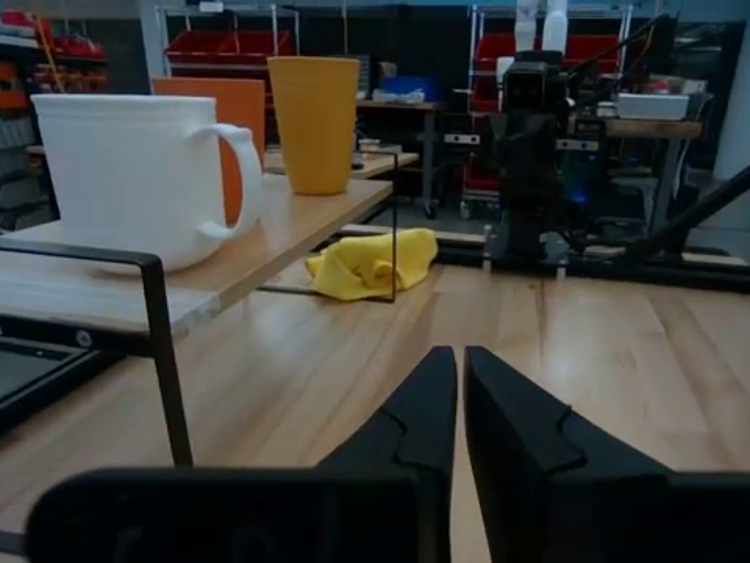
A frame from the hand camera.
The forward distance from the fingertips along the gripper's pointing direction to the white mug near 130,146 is 6 in.
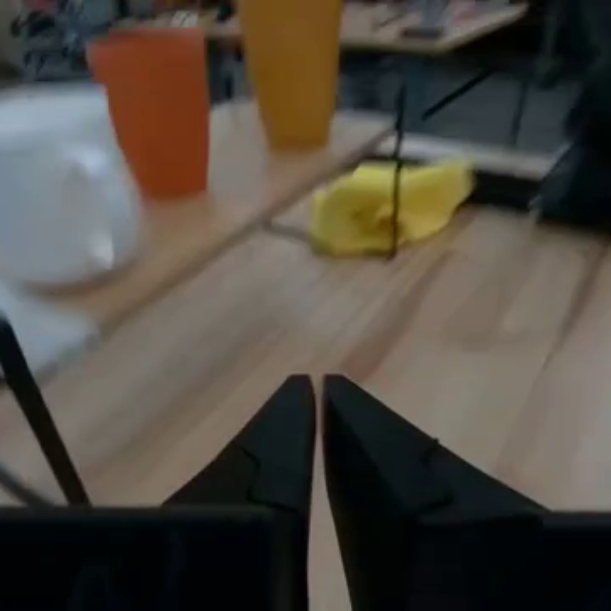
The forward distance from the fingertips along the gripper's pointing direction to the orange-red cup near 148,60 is 11 in.
